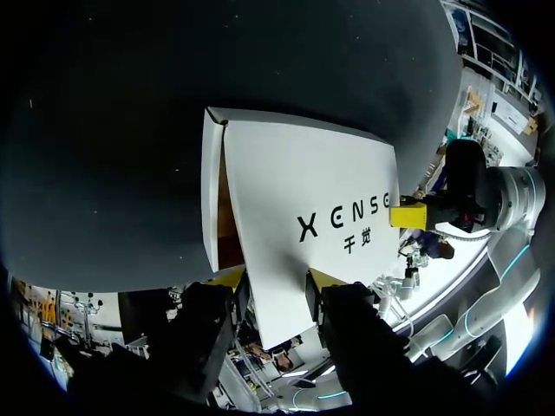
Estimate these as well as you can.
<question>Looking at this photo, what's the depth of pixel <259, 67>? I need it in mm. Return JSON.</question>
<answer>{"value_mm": 104}</answer>
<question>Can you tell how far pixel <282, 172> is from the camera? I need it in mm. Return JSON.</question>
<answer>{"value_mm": 101}</answer>
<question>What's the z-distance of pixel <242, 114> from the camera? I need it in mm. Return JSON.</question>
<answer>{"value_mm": 98}</answer>
